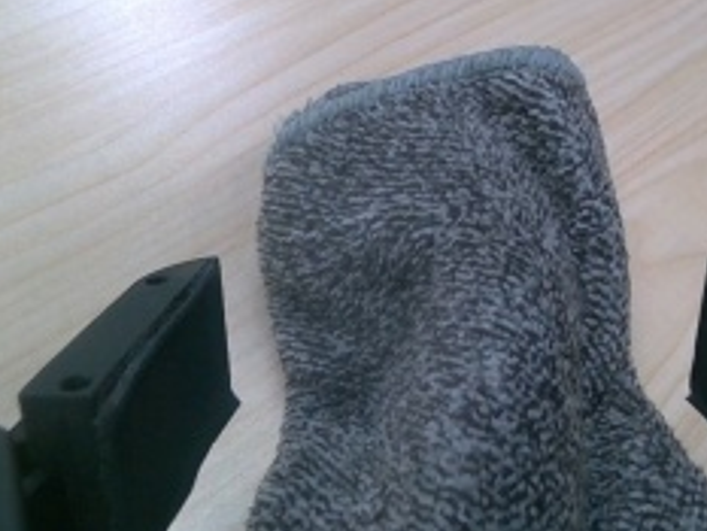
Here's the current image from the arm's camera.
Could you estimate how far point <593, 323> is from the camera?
5.2 inches
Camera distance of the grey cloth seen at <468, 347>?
4.1 inches
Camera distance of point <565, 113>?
5.1 inches
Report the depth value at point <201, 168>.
7.3 inches
